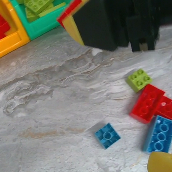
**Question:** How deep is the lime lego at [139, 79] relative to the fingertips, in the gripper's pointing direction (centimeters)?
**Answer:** 22 cm

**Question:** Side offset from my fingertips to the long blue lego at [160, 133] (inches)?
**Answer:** Right 6 in

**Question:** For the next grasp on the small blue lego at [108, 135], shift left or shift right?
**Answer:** Right

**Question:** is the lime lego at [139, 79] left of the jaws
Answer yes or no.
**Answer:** No

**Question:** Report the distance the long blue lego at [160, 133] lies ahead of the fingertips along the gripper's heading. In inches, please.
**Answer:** 6 in

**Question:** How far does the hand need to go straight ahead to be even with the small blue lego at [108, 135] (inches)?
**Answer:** 6 in

